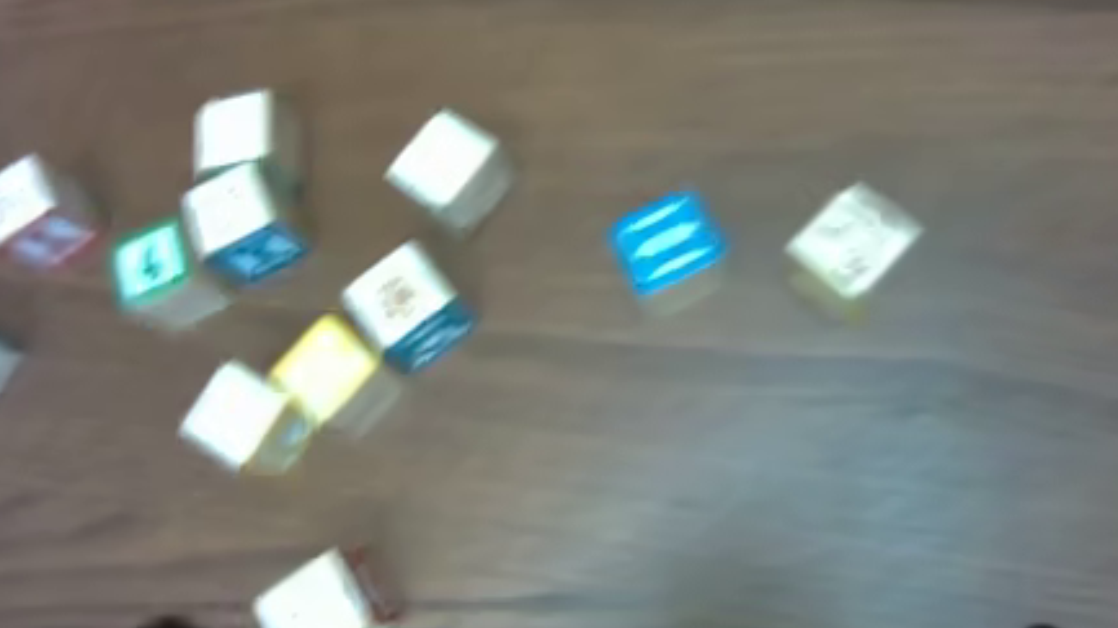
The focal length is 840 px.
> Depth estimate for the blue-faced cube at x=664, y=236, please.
The estimated depth of the blue-faced cube at x=664, y=236 from the camera is 29.1 centimetres.
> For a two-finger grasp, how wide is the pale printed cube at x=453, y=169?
Measured across, the pale printed cube at x=453, y=169 comes to 3.9 centimetres.
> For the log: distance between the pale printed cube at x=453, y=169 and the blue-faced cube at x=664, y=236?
Measured point to point, the pale printed cube at x=453, y=169 and the blue-faced cube at x=664, y=236 are 8.6 centimetres apart.
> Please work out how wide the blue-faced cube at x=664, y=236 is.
To fit around the blue-faced cube at x=664, y=236, the fingers should spread 3.6 centimetres.
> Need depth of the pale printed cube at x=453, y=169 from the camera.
The camera is separated from the pale printed cube at x=453, y=169 by 31.3 centimetres.
